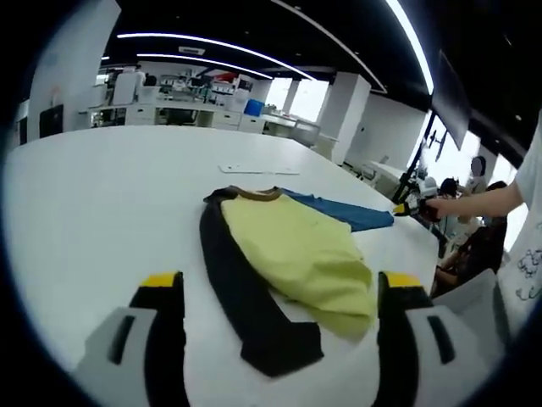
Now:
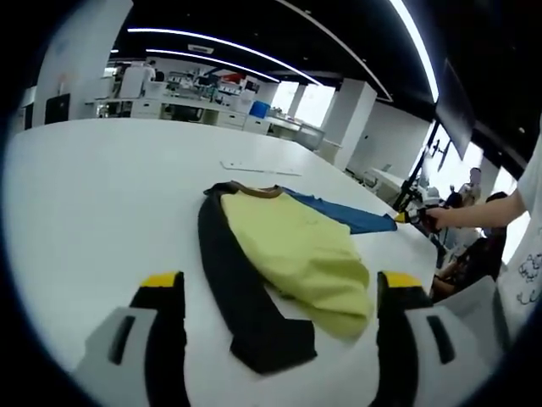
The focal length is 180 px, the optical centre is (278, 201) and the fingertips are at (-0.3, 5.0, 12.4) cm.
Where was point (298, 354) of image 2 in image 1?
[305, 356]
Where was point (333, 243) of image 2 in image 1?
[334, 244]
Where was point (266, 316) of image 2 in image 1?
[272, 321]
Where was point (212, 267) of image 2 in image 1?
[216, 273]
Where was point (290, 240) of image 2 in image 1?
[291, 243]
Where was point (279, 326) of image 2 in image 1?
[286, 329]
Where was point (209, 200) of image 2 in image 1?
[209, 207]
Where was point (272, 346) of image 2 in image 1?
[280, 349]
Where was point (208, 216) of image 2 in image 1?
[209, 224]
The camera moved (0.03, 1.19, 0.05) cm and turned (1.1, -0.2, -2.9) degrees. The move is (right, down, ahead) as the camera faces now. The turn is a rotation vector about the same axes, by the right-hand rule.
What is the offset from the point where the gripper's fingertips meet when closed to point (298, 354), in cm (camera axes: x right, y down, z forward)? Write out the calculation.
In image 1: (305, 356)
Lens distortion: too large to triangulate
Depth ~ 13.2 cm
Right of the camera ~ 2.1 cm
Down from the camera ~ 15.6 cm
Offset = (right, down, depth) - fingertips = (2.1, 15.6, 13.2) - (-0.3, 5.0, 12.4) = (2.4, 10.6, 0.8) cm
Between the fingers? no
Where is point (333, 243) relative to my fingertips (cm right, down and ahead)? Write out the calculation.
In image 1: (334, 244)
Lens distortion: small
Corrected for the turn = (334, 244) rotated by (-1.1, 0.2, 2.9) degrees = (333, 251)
Shift in y = 251 - 243 = 8 px, too small to triangulate
Depth ~ 28.9 cm
Right of the camera ~ 9.3 cm
Down from the camera ~ 7.2 cm
Offset = (right, down, depth) - fingertips = (9.3, 7.2, 28.9) - (-0.3, 5.0, 12.4) = (9.6, 2.2, 16.5) cm
Between the fingers? no
